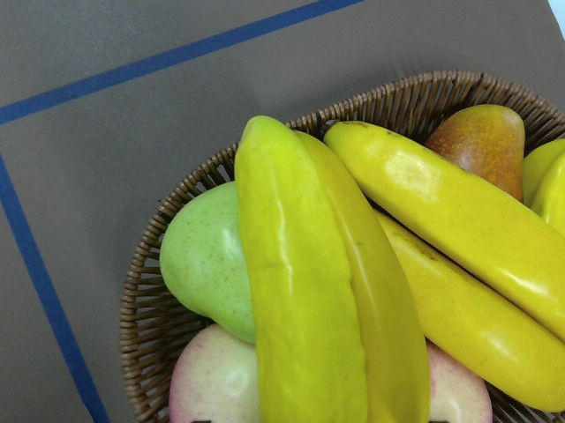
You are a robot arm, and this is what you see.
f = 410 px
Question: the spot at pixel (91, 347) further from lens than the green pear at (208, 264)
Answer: yes

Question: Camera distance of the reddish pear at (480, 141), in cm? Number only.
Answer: 22.8

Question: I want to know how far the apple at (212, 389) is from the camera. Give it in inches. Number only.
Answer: 7.2

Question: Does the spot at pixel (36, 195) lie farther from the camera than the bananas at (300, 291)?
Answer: yes

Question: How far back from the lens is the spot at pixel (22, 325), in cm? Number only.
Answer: 24.3

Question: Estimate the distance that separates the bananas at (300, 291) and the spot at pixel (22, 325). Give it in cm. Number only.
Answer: 19.4

